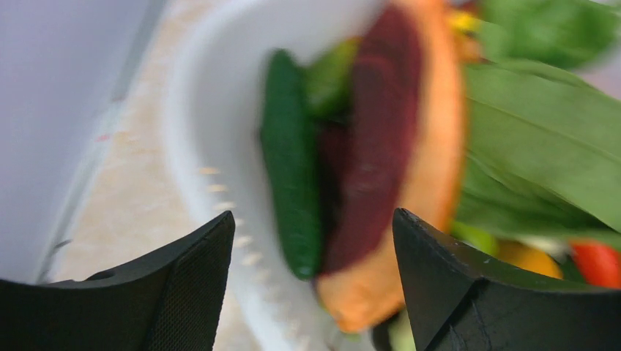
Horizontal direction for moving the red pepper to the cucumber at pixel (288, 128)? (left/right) left
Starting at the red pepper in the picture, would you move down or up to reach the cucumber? up
